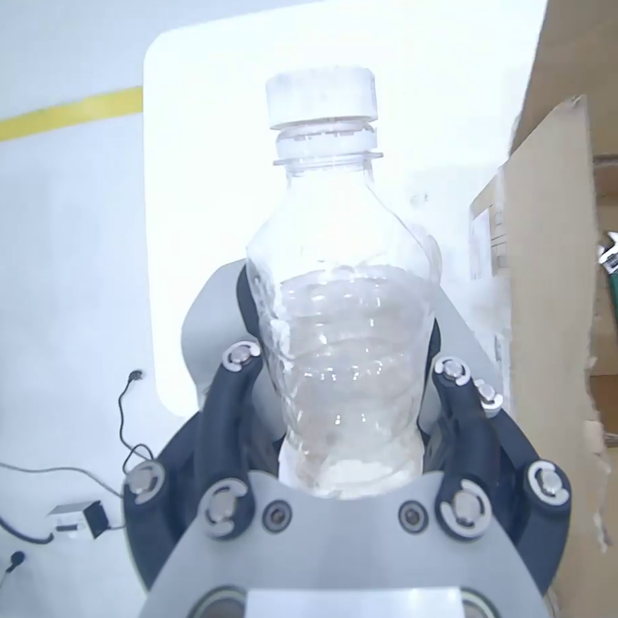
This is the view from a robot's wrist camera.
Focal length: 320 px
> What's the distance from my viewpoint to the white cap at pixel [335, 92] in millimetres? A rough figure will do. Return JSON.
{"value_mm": 84}
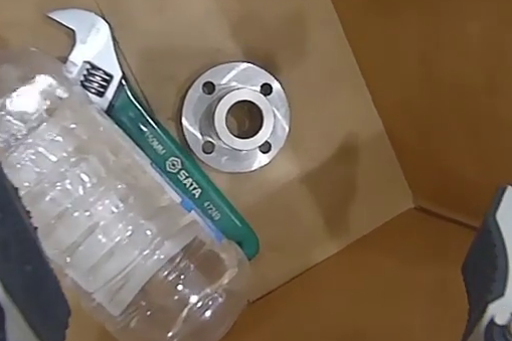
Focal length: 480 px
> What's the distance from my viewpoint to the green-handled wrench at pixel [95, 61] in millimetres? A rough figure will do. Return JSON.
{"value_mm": 227}
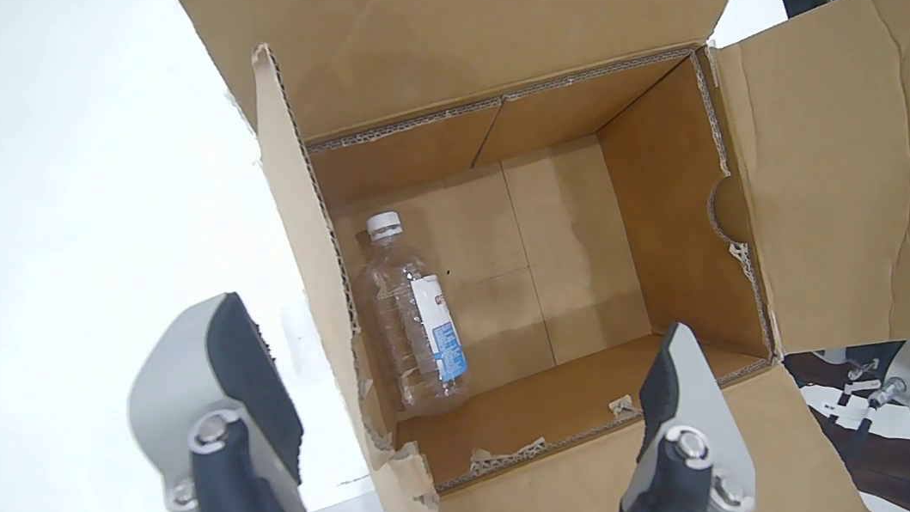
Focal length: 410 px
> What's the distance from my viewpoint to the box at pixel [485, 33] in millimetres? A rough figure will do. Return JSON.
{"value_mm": 224}
